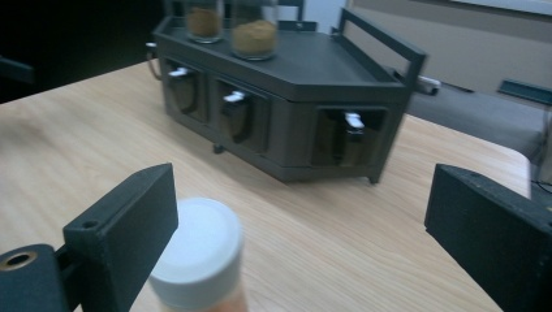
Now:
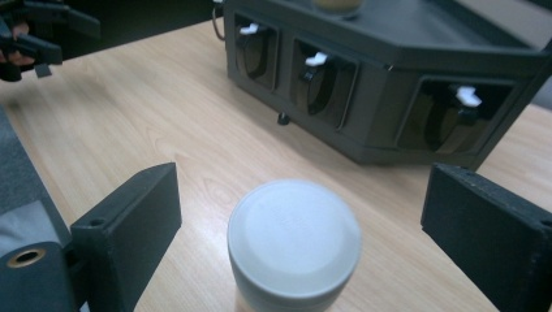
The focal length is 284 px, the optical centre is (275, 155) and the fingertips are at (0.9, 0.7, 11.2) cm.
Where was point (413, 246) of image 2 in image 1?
[329, 248]
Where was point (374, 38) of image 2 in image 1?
[276, 78]
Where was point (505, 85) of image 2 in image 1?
[380, 110]
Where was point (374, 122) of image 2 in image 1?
[288, 145]
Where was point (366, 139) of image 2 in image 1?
[284, 160]
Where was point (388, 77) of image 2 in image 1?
[291, 108]
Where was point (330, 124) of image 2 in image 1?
[253, 150]
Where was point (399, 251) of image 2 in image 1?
[319, 254]
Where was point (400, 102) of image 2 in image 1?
[305, 127]
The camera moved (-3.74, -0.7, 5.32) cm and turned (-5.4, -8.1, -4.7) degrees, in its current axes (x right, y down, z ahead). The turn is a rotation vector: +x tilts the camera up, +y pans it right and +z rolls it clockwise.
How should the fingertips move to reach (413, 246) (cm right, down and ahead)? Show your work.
Same point in image 1: (329, 248)
Lens distortion: small
Without the rotation = (329, 248) rotated by (5.4, 8.1, 4.7) degrees = (363, 228)
Shift in x = 363 - 413 = -50 px
Pixels from centre = 363 - 275 = 88 px
Depth = (focal length · move right - pixels from centre · move ahead) / shift = (284 · (-3.74) - 88 · 5.32) / (-50) = (-1062.16 - 468.16) / (-50) = -1530.32 / (-50) = 30.6 cm
Right of the camera = (x - centre x) · depth / focal length = (413 - 275) · 30.6 / 284 = 14.9 cm
Down from the camera = (y - centre y) · depth / focal length = (246 - 155) · 30.6 / 284 = 9.8 cm
Offset = (right, down, depth) - fingertips = (14.9, 9.8, 30.6) - (0.9, 0.7, 11.2) = (14.0, 9.1, 19.4) cm
Would closing now pinch that exact spot? no
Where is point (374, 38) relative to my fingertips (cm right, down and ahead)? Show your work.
Same point in image 1: (276, 78)
Lens distortion: small
Without the rotation = (276, 78) rotated by (5.4, 8.1, 4.7) degrees = (325, 49)
Shift in x = 325 - 374 = -49 px
Pixels from centre = 325 - 275 = 50 px
Depth = (focal length · move right - pixels from centre · move ahead) / shift = (284 · (-3.74) - 50 · 5.32) / (-49) = (-1062.16 - 266) / (-49) = -1328.16 / (-49) = 27.1 cm
Right of the camera = (x - centre x) · depth / focal length = (374 - 275) · 27.1 / 284 = 9.4 cm
Down from the camera = (y - centre y) · depth / focal length = (38 - 155) · 27.1 / 284 = -11.2 cm
Offset = (right, down, depth) - fingertips = (9.4, -11.2, 27.1) - (0.9, 0.7, 11.2) = (8.5, -11.9, 15.9) cm
Would closing now pinch that exact spot? no
